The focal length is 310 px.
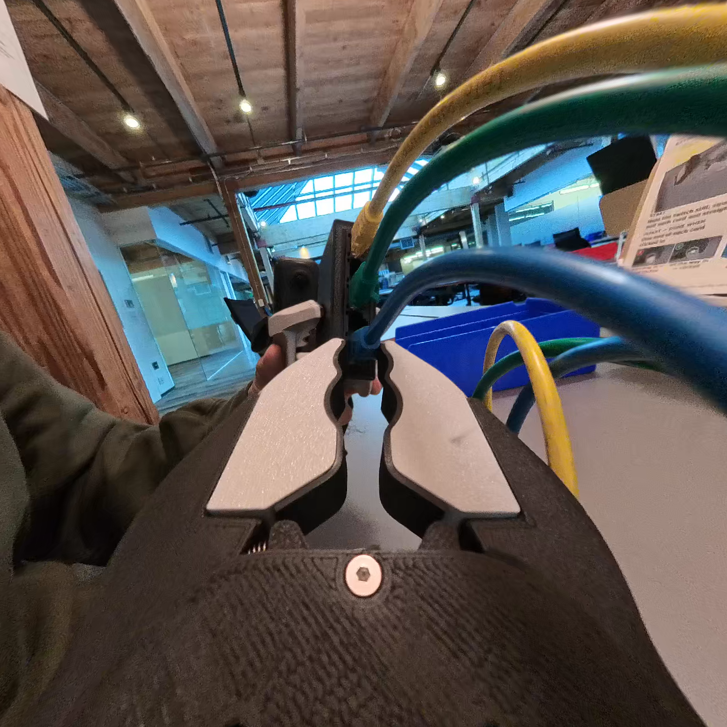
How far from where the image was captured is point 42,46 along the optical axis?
254.1 centimetres

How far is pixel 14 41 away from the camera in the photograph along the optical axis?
0.704m

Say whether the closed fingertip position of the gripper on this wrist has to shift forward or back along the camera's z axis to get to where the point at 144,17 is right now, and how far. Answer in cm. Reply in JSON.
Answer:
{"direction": "forward", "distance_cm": 213.3}

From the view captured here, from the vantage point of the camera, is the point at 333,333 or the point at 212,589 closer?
the point at 212,589

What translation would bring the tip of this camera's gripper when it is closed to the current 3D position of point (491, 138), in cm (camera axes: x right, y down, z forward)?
(2.4, -3.5, -8.6)

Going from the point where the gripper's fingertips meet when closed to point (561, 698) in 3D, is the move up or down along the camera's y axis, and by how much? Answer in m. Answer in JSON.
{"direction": "down", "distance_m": 0.051}

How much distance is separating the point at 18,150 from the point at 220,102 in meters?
4.077

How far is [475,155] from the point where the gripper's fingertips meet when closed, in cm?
9.1

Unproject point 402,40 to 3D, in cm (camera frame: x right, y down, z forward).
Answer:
(42.3, -351.6, 332.3)

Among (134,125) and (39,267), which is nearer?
(39,267)

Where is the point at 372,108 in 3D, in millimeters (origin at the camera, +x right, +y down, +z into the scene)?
(129, -3711, 4432)

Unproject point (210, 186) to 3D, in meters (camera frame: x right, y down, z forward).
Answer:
(-2.284, -2.639, 4.548)

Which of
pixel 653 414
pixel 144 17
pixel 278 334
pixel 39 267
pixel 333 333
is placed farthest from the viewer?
pixel 144 17

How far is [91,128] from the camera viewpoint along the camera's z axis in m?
3.518

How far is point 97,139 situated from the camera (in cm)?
359.6

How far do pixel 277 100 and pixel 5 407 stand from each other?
489.2 centimetres

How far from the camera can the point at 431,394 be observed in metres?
0.095

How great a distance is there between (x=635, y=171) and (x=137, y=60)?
4163mm

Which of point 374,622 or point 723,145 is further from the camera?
point 723,145

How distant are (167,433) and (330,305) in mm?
273

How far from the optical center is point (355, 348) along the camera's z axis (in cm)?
13.5

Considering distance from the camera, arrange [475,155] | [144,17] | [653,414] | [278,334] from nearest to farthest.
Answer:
[475,155] → [278,334] → [653,414] → [144,17]

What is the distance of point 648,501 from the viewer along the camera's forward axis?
0.733 ft

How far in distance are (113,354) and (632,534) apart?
970mm

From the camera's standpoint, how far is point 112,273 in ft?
13.747

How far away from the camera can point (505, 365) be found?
13.0cm

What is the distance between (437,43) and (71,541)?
5216 millimetres
